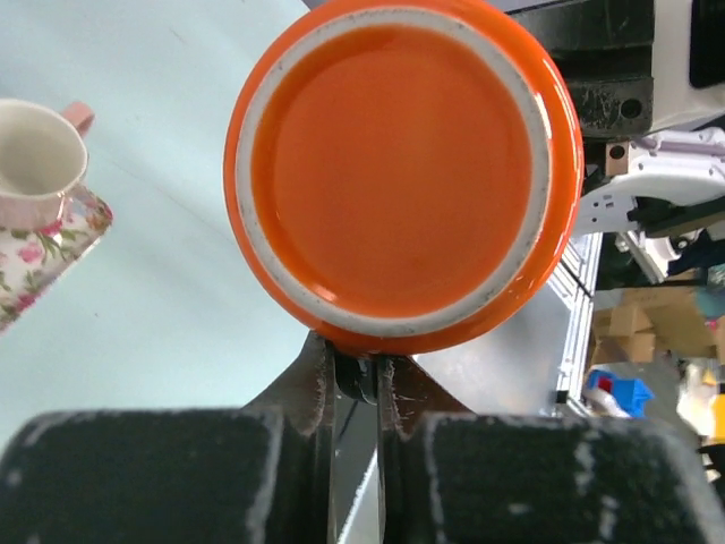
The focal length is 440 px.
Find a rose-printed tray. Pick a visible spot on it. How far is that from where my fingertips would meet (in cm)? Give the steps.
Where the fingertips would meet: pixel (360, 328), depth ~ 14.9 cm
Rose-printed tray: pixel (34, 255), depth ~ 41.8 cm
Forward = object depth - fingertip depth = 41.8 - 14.9 = 26.9 cm
Right of the fingertips ~ -31.5 cm
Down from the fingertips ~ -3.7 cm
Distance = sqrt(forward**2 + right**2 + down**2) = sqrt(26.9**2 + (-31.5)**2 + (-3.7)**2) = 41.6 cm
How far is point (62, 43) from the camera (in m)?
0.479
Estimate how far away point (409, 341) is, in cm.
10.9
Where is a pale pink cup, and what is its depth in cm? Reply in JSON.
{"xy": [43, 153], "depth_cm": 38.8}
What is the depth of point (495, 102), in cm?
9.8
